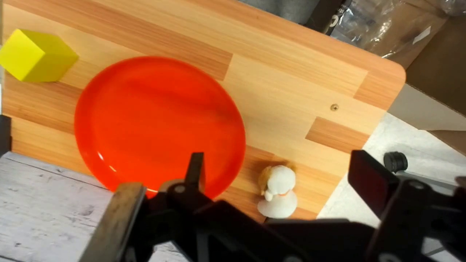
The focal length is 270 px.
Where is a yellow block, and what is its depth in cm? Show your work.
Location: (38, 56)
Edge pixels: (16, 78), (55, 35)
Span in pixels = √((55 - 16)² + (78 - 35)²) = 58 px
Physical span ≈ 5.4 cm
Depth = focal length × physical span / span in pixels = 270 × 5.4 / 58 = 25.1 cm
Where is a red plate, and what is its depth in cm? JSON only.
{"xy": [160, 124], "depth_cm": 30.7}
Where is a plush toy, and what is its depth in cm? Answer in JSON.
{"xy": [280, 189], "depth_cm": 30.7}
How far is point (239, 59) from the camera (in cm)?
27.3
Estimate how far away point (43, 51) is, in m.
0.239
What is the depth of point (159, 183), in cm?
33.4
